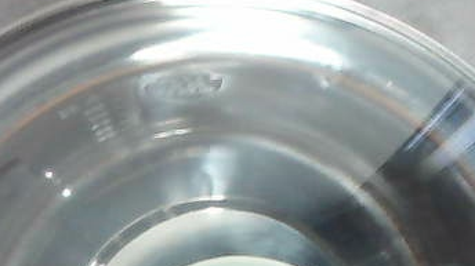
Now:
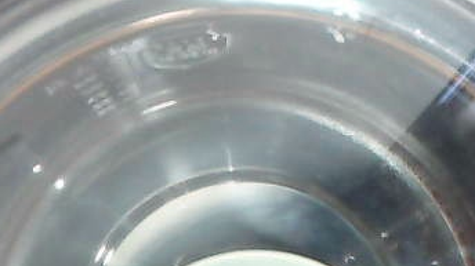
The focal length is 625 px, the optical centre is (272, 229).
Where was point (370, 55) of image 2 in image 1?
[348, 100]
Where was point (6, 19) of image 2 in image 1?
[34, 49]
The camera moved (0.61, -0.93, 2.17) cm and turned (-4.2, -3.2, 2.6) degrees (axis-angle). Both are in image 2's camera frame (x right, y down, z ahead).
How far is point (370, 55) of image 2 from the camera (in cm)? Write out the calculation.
Match in image 1: (348, 100)
Lens distortion: small
With the camera's turn undone = (348, 100) rotated by (4.2, 3.2, -2.6) degrees = (378, 46)
Disparity in y = 46 - 55 = -9 px, too small to triangulate
Estimated depth ≈ 18.7 cm
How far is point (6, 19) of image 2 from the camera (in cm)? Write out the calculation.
Match in image 1: (34, 49)
Lens distortion: small
With the camera's turn undone = (34, 49) rotated by (4.2, 3.2, -2.6) degrees = (59, 13)
Disparity in x = 59 - 6 = 53 px
Pixels from centre = 59 - 272 = -213 px
Depth = (focal length · move right - pixels from centre · move ahead) / disparity = (625 · 0.61 - (-213) · 2.17) / 53 = (381.25 - (-462.21)) / 53 = 843.46 / 53 = 15.9 cm
